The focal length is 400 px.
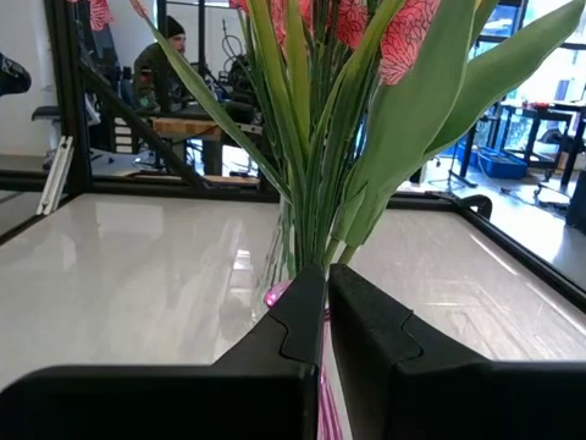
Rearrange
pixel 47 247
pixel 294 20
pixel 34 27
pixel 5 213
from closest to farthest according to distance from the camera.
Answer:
pixel 294 20 < pixel 47 247 < pixel 5 213 < pixel 34 27

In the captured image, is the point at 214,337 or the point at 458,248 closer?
the point at 214,337

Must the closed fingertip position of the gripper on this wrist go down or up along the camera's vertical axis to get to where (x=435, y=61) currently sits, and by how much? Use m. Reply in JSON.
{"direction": "up", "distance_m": 0.067}

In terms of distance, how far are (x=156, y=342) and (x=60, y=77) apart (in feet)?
1.844

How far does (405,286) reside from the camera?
1.641 ft

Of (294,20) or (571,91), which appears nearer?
(294,20)

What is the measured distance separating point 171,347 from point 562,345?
1.306ft

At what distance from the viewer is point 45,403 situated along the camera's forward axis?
33 mm

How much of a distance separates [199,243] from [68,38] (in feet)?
1.429

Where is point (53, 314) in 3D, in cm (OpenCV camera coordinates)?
(-24.6, 9.7, 40.5)

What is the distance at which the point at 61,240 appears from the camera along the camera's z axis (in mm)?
572

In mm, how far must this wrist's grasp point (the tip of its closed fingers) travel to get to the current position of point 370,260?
465

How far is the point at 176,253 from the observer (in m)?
0.550

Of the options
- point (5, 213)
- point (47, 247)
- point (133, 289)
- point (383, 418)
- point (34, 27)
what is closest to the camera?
point (383, 418)

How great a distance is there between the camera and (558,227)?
3.344 metres

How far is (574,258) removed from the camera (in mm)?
2800

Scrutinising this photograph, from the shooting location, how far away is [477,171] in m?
5.020

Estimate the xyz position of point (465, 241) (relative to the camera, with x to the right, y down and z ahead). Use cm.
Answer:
(28.7, 3.5, 64.9)

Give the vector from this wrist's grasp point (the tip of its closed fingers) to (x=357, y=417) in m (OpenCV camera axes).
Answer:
(0.001, 0.022, -0.029)

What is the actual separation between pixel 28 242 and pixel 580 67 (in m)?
5.306

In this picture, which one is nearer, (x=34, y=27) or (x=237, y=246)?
(x=237, y=246)

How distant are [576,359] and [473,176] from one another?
486.7cm

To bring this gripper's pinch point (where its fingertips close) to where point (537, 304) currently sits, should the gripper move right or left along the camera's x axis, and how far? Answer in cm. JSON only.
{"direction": "right", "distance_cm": 28.8}

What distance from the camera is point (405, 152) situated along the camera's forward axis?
0.429ft

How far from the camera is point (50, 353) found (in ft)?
1.156

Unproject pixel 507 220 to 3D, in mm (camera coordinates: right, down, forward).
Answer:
(1903, 5, 3458)

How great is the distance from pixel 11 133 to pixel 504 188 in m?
5.370
